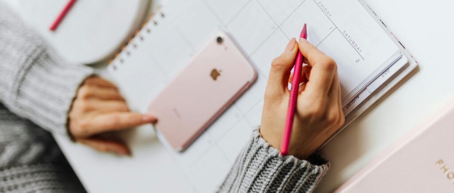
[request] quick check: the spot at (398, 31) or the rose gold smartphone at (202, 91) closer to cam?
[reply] spot at (398, 31)
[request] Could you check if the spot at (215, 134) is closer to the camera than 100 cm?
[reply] Yes.
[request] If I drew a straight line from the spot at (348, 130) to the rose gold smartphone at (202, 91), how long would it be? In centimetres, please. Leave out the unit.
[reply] 16.9
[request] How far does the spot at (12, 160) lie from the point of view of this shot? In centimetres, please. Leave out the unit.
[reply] 48.3
